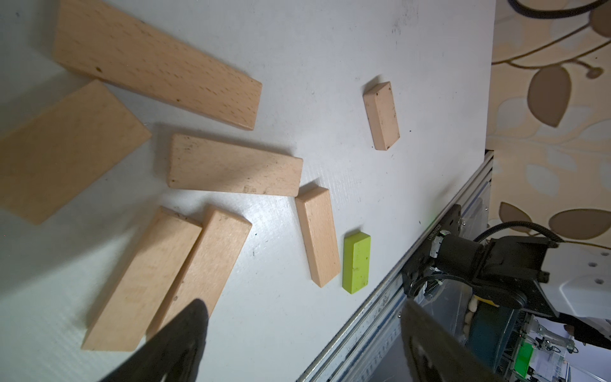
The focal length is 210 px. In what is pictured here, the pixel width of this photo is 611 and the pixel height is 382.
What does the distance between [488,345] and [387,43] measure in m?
0.720

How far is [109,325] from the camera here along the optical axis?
0.112 m

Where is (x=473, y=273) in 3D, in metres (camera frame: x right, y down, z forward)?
(0.250, 0.116, 0.313)

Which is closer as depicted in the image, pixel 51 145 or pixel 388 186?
pixel 51 145

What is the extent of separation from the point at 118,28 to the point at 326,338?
0.296 metres

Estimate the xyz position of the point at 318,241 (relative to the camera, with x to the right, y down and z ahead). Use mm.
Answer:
(13, 44, 194)

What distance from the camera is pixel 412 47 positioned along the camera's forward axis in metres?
0.246

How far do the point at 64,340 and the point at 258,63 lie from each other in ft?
0.610

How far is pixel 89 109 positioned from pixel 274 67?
0.107 meters

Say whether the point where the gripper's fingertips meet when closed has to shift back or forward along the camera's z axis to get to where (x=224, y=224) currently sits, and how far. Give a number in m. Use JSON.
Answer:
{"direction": "forward", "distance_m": 0.044}

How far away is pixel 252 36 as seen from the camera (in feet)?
0.462

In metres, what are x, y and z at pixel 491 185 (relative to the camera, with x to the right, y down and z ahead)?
(0.483, -0.012, 0.547)

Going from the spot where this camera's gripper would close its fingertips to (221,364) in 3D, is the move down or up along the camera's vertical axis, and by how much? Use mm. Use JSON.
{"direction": "down", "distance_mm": 81}

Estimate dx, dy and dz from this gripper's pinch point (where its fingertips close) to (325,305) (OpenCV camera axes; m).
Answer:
(0.024, 0.069, 0.140)

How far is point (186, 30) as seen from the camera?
12.1 cm

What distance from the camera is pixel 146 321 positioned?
12.2 cm

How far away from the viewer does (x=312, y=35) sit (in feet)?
0.545

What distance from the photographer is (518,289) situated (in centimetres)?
27.0

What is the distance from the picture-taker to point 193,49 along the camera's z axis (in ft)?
0.371

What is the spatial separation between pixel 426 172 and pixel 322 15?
253 mm

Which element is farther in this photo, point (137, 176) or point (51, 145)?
point (137, 176)

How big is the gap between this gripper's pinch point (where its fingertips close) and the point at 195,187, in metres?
0.088

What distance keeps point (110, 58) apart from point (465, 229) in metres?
0.591

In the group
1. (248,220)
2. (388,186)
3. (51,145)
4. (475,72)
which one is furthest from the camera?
(475,72)

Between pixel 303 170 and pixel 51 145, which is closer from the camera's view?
pixel 51 145

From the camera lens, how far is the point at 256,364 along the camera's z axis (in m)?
0.192

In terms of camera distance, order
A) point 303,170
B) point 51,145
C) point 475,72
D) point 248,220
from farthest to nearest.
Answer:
point 475,72 > point 303,170 > point 248,220 > point 51,145
